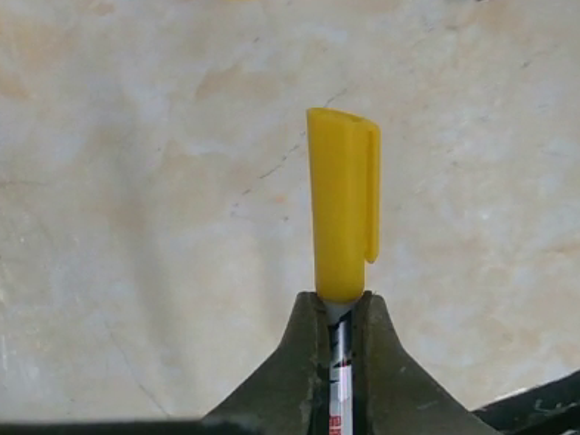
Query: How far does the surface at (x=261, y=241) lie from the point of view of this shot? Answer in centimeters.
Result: Estimated at 26.5 centimeters.
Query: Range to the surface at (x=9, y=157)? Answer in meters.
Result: Approximately 0.247 meters.
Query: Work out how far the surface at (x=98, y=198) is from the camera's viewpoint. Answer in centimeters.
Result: About 25.4 centimeters.
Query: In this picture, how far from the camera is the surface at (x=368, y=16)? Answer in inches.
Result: That's 9.8 inches.
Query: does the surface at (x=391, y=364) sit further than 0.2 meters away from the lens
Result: no
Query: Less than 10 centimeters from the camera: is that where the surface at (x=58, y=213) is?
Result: no
